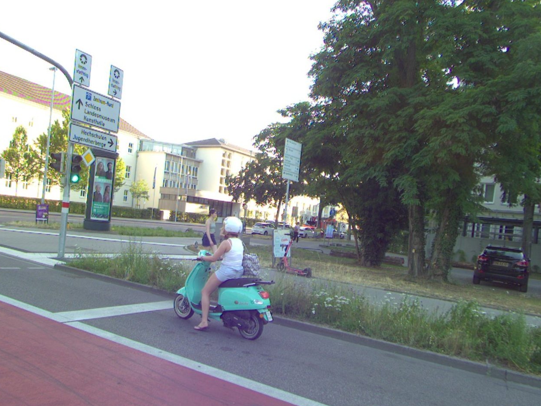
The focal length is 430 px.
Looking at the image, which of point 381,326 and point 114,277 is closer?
point 381,326

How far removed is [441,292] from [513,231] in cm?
3330

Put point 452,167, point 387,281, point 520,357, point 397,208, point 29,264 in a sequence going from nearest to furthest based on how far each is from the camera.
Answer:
point 520,357 → point 29,264 → point 387,281 → point 452,167 → point 397,208

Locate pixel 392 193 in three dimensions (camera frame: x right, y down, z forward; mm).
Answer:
(5336, -391, 19787)

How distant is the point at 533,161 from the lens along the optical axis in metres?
13.6

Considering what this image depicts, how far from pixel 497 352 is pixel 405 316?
136cm

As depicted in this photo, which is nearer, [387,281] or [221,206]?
[387,281]

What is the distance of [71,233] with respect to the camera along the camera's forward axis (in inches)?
809

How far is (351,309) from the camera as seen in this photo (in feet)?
25.9

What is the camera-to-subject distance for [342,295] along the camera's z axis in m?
8.29

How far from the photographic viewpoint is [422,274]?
651 inches

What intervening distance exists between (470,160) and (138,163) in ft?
217

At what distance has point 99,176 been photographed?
23.0 meters

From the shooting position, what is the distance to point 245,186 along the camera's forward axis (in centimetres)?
3847

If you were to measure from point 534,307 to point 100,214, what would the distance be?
1992 centimetres

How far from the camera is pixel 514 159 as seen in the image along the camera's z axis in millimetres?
13799

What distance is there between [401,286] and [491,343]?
574cm

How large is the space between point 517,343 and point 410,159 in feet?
33.1

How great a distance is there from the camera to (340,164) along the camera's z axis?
2067cm

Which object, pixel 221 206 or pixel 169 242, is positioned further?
pixel 221 206

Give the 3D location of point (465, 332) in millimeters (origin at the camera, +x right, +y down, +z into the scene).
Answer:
(3031, 1967, 7032)

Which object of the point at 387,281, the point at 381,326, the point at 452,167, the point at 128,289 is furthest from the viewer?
the point at 452,167

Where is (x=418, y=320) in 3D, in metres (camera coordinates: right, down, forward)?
(2.39, 1.87, 7.27)
